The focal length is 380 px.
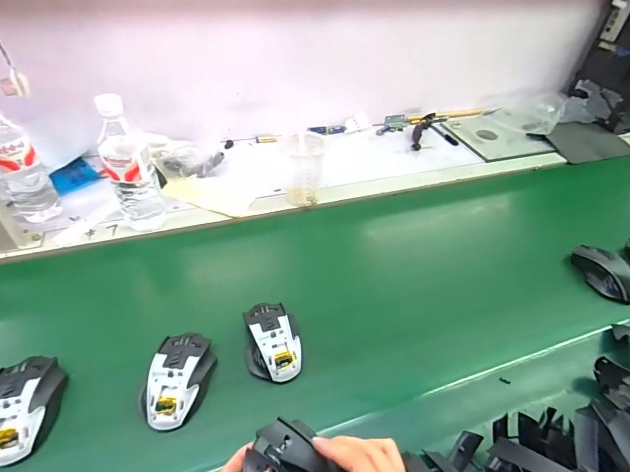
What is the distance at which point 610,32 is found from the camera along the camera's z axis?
0.98 metres

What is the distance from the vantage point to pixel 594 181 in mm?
951

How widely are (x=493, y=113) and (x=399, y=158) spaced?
401 mm

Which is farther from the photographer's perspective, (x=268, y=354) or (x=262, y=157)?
(x=262, y=157)

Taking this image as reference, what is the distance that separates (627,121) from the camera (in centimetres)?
101.3

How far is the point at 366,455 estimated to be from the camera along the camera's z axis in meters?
0.29

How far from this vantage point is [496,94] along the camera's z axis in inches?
42.80

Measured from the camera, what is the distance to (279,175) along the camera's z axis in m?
0.81

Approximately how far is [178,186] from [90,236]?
19.0 cm

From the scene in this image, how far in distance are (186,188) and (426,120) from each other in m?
0.67

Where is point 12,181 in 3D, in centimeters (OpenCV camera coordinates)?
(-48.5, -8.7, 61.7)

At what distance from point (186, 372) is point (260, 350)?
0.09 meters

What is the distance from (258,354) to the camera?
48.7 centimetres

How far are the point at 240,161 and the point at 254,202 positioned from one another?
158 mm

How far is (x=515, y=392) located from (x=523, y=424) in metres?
0.08

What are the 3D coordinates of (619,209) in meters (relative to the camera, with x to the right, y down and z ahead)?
(0.802, -0.070, 0.973)

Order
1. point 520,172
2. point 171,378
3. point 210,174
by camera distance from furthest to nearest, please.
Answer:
point 520,172
point 210,174
point 171,378

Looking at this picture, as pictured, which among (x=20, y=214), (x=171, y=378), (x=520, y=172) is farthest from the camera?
(x=520, y=172)

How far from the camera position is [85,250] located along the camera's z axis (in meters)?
0.73

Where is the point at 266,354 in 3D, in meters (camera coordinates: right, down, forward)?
(-0.061, 0.151, 0.483)

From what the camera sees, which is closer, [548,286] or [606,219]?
[548,286]

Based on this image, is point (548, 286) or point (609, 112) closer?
point (548, 286)

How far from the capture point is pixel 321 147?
714 millimetres
